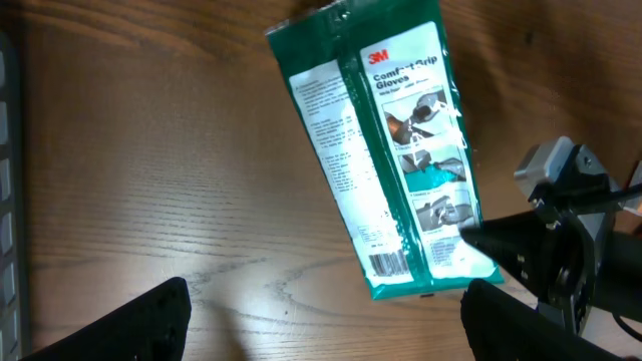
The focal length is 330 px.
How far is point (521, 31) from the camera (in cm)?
36.4
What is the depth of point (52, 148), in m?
0.256
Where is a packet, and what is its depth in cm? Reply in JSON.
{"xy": [362, 54], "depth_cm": 23.9}
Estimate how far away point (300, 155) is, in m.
0.318
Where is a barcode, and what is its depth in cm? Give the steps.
Position in the image: (388, 262)
Endpoints: (373, 267), (405, 261)
Apparent size = √((405 - 373)² + (267 - 261)²) = 33 px
Actual size ≈ 3.4 cm
Depth = focal length · actual size / apparent size = 330 · 3.4 / 33 = 34.0 cm
